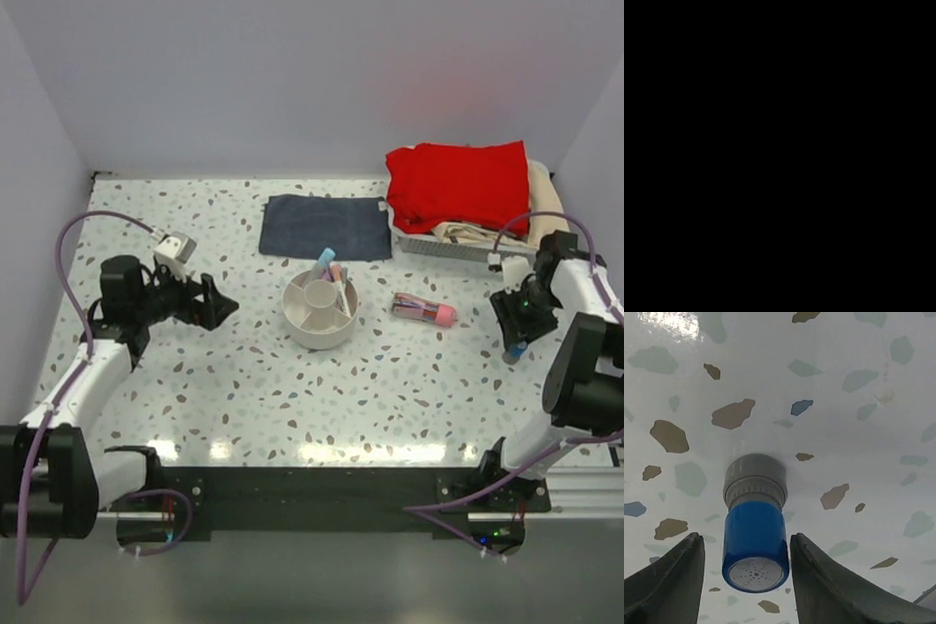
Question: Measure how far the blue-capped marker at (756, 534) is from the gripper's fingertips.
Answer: 1.6 cm

